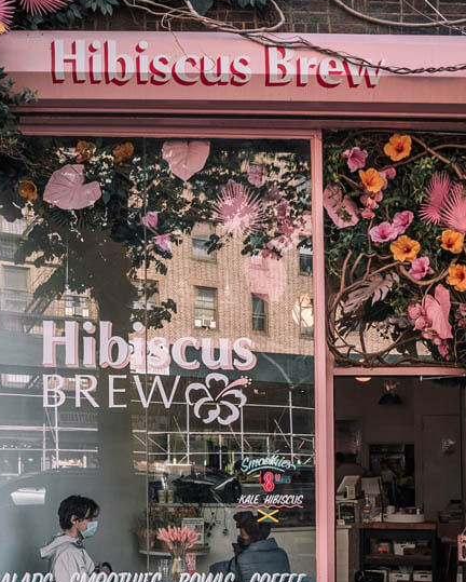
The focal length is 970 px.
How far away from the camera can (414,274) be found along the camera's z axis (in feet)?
22.0

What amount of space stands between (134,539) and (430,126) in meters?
3.45

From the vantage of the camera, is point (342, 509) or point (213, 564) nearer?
point (213, 564)

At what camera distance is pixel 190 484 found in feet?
21.6

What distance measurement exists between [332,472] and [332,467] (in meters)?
0.04

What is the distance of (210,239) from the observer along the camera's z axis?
671 centimetres

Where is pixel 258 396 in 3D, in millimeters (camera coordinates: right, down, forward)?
(174, 725, 6606)

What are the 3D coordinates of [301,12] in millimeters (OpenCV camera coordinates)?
(470, -1908, 6637)

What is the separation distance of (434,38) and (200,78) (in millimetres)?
1576

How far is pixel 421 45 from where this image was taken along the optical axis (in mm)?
6319

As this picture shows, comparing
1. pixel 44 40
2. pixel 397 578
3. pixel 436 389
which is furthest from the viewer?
pixel 436 389

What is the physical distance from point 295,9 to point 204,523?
3563mm

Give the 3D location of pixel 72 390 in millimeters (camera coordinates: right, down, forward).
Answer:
(-1093, 678, 6592)

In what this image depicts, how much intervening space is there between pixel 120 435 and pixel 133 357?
0.54 m

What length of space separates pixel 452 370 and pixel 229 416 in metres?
1.61

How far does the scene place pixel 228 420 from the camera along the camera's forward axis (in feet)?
21.7

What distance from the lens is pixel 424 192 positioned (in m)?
6.69

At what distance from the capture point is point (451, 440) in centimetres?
1088

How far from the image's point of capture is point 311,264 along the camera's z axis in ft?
21.9

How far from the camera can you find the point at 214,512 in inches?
259

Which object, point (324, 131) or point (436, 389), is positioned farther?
point (436, 389)

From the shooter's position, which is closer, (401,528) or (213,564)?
(213,564)

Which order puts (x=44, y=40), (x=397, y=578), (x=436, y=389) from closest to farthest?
(x=44, y=40) < (x=397, y=578) < (x=436, y=389)
